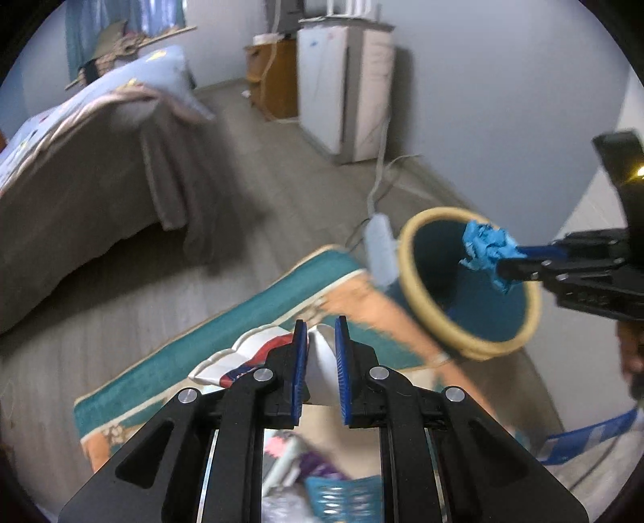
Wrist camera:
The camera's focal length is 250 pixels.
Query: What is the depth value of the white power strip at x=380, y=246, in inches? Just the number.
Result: 24.2
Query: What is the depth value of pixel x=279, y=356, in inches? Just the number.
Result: 3.6
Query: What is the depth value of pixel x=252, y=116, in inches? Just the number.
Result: 53.0
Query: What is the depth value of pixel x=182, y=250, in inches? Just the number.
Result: 26.3
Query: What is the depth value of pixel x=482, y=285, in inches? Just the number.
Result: 16.7
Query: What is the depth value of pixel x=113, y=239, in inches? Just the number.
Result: 19.0
